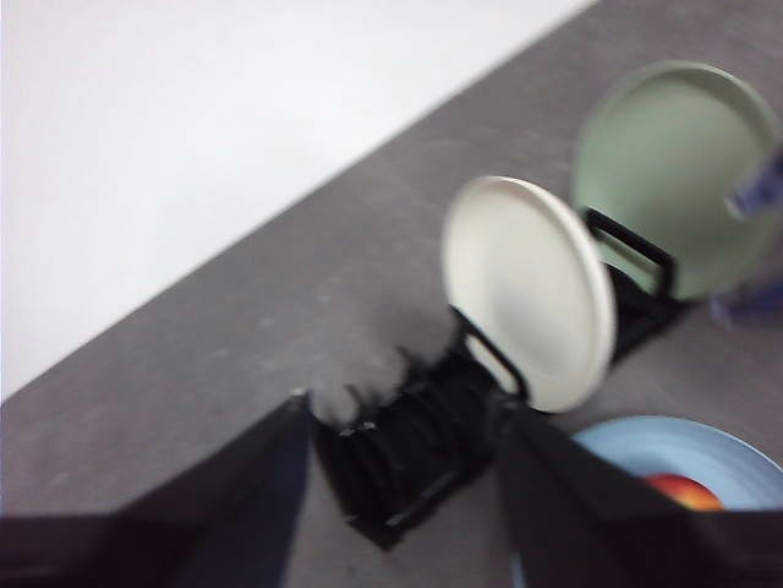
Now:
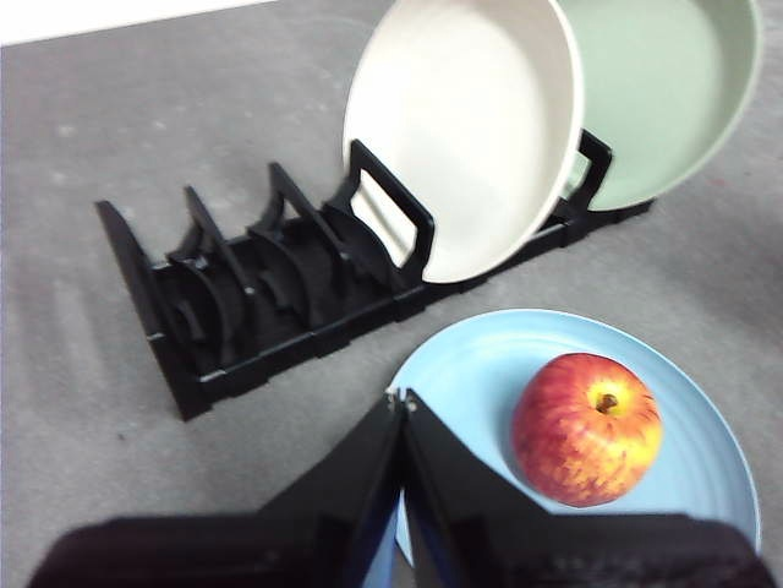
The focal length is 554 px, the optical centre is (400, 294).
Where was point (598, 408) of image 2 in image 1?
hidden
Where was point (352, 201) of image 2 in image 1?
[468, 346]
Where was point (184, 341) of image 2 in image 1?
[373, 491]
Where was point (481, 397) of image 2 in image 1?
hidden
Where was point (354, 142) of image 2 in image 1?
[455, 309]
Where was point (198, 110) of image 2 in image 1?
[347, 277]
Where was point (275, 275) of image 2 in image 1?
[423, 420]
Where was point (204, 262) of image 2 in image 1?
[374, 424]
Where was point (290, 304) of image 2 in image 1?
[437, 445]
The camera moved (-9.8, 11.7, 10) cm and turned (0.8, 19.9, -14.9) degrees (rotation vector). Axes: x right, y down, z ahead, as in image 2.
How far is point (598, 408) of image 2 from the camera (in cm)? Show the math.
Same point in image 1: hidden, so can't triangulate
Depth by eye ≈ 28.1 cm
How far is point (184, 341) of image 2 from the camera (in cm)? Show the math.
Same point in image 1: (373, 491)
Lens distortion: small
Without the rotation = (373, 491) rotated by (-0.8, -19.9, 14.9) degrees = (111, 478)
Parallax in y = 478 - 341 = 137 px
Pixels from centre = 478 - 294 = 184 px
Depth = (focal length · move down - pixels from centre · move ahead) / parallax = (554 · 11.7 - 184 · 10) / 137 = (6481.8 - 1840) / 137 = 4641.8 / 137 = 33.9 cm
